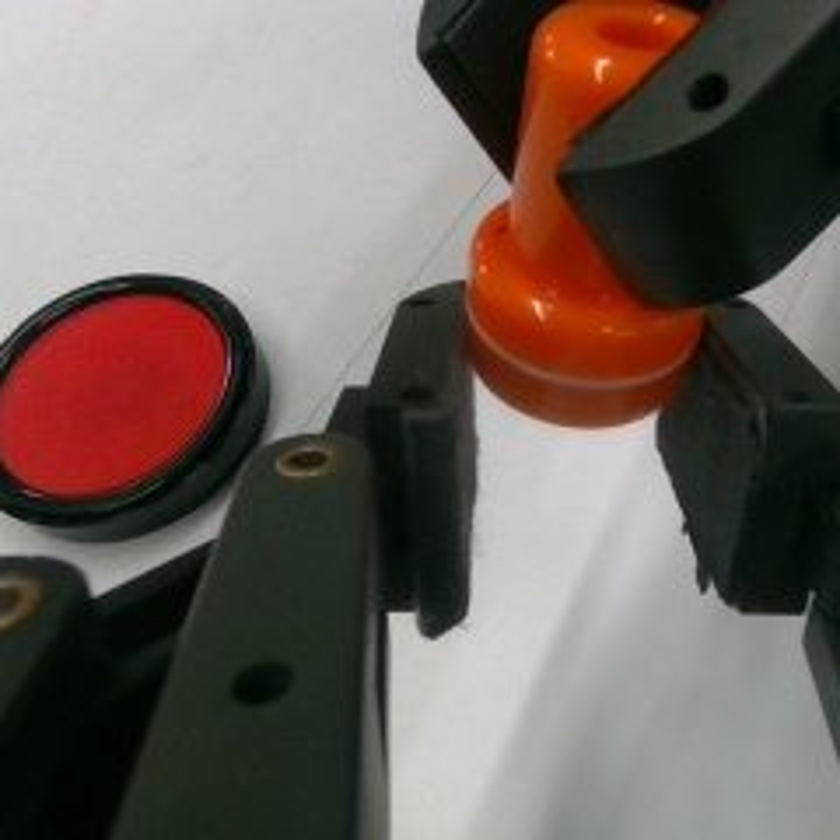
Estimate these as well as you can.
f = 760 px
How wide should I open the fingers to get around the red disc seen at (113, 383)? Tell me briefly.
Probably around 5.6 cm.

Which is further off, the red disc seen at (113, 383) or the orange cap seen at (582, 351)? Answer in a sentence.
I think the red disc.

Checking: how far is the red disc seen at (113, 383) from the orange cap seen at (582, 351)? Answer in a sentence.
That's roughly 14.3 cm.

